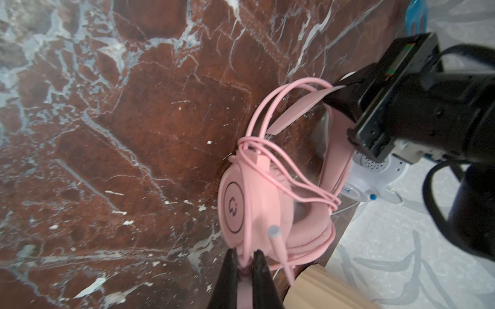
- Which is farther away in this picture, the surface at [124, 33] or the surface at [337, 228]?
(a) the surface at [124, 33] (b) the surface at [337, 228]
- (b)
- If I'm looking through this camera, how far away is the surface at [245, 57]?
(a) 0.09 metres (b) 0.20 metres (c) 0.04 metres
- (b)
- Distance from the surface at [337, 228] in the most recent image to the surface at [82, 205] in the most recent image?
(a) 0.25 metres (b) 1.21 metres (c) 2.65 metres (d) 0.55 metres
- (d)
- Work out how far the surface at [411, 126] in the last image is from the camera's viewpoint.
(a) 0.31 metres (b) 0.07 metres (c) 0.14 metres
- (c)
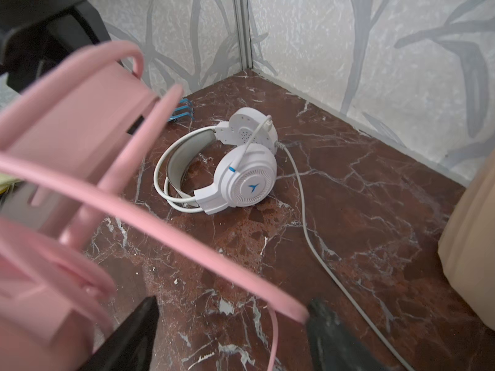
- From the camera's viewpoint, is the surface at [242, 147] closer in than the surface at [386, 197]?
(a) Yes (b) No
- (a)
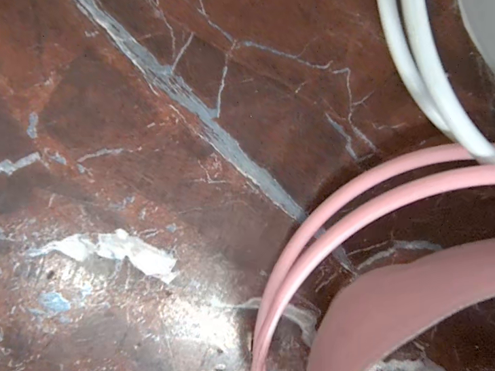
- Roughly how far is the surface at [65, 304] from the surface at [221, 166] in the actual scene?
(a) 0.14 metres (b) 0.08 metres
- (b)
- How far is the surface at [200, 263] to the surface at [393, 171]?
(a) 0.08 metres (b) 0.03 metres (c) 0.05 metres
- (a)
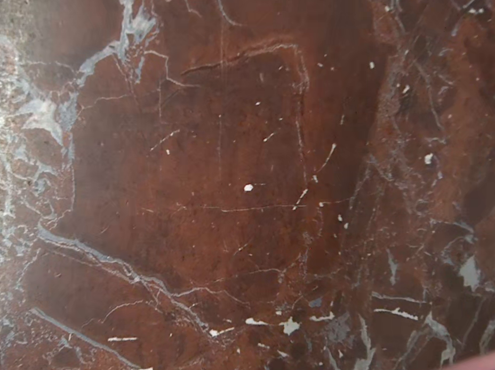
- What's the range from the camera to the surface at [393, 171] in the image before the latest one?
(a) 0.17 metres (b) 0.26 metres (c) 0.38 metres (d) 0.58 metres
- (a)
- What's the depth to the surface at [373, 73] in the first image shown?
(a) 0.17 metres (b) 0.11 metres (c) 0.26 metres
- (a)
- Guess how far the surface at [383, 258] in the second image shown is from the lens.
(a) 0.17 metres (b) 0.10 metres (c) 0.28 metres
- (c)
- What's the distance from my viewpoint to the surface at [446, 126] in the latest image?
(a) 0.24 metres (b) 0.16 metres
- (a)
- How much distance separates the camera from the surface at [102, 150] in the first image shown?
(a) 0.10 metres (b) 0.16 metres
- (b)
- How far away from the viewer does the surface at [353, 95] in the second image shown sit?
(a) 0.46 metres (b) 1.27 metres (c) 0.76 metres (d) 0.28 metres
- (a)
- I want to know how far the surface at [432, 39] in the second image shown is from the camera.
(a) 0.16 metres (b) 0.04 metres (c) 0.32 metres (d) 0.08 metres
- (c)
